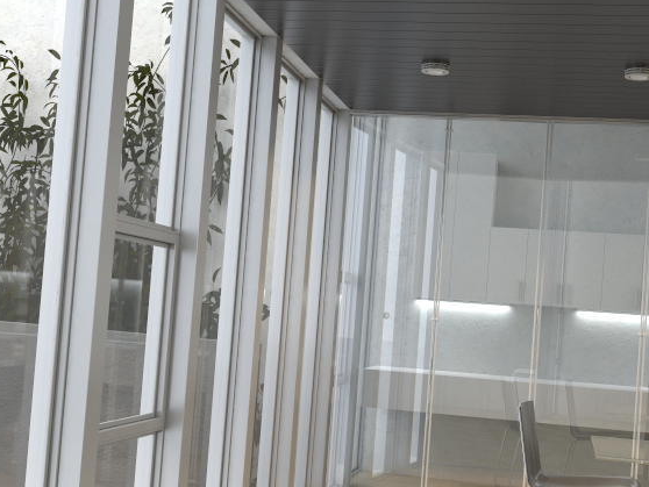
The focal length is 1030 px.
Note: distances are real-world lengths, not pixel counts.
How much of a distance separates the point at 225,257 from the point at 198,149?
822 millimetres

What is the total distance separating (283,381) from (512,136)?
7.40 ft

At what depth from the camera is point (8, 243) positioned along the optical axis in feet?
10.2

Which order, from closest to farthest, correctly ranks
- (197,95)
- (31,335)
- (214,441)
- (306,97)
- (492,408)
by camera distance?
(31,335), (197,95), (214,441), (306,97), (492,408)

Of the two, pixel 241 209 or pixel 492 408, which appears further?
pixel 492 408

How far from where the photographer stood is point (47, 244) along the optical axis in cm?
332

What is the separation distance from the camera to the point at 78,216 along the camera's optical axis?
3445 millimetres

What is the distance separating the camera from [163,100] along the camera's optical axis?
418 cm

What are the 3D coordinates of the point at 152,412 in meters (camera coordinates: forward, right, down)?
(4.24, -0.70, 0.69)

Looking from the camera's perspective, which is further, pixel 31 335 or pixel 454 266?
pixel 454 266

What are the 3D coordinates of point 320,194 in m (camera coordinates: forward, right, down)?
(6.86, -0.03, -0.32)

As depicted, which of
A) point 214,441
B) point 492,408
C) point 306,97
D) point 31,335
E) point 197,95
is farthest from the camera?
point 492,408

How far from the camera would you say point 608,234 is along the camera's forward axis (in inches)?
260

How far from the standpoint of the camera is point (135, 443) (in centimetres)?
409

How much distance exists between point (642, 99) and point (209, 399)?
10.1 feet

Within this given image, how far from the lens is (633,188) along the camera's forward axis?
658 cm

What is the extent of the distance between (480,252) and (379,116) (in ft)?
3.81

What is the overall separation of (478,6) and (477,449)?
3.26 m

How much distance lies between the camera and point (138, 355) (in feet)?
13.4

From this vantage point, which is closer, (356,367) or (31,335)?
(31,335)

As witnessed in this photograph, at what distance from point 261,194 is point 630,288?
106 inches

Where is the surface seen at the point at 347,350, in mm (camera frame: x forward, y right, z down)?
(6965, 154, 725)

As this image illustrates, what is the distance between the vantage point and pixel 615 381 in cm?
651
